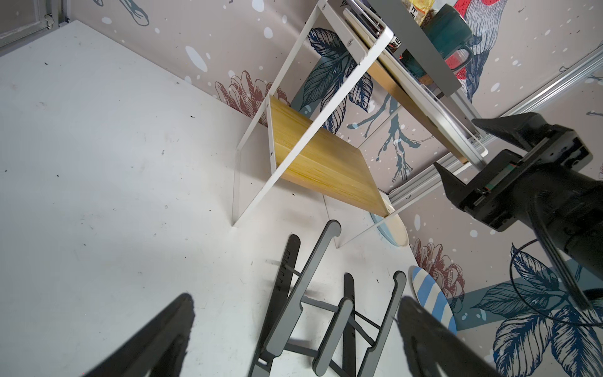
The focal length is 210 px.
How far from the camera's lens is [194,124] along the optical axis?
48.7 centimetres

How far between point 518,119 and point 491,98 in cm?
68.4

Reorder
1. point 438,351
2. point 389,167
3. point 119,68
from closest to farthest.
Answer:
point 438,351 → point 119,68 → point 389,167

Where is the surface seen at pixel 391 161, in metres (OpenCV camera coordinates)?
(0.402, -0.092, 0.911)

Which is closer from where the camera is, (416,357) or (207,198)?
(416,357)

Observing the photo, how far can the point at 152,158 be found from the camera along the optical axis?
37.9cm

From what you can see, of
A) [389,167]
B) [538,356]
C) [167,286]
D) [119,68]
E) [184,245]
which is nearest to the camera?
[167,286]

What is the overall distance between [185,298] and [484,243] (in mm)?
916

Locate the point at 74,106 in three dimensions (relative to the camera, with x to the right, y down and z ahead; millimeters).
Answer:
(-368, -121, 347)

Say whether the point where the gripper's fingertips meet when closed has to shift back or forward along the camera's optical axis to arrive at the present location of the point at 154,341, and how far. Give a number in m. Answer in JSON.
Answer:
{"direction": "back", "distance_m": 0.027}

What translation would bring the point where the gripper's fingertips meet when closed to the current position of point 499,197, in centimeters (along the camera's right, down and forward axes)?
(19.0, -3.9, 10.3)

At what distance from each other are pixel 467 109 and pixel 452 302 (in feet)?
1.990

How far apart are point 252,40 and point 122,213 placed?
1.533ft

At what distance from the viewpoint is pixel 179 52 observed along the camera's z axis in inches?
21.21

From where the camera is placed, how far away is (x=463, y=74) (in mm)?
641

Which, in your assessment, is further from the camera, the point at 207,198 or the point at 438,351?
the point at 207,198

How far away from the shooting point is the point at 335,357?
0.377 meters

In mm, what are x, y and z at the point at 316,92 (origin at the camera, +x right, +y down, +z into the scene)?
(57, -266, 653)

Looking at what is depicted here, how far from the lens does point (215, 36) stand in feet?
1.719

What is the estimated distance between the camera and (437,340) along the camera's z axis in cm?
7.1

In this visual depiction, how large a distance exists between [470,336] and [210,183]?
87.6 cm

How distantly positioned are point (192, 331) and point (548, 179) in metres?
0.404

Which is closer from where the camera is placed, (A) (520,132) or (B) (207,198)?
(A) (520,132)

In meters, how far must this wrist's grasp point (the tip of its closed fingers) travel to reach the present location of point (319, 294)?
0.377

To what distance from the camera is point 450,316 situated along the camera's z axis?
69.3 cm

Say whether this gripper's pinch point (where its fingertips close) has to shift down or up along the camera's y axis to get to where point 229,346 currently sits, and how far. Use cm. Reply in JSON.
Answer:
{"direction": "down", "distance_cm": 16.0}

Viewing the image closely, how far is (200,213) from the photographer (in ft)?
1.233
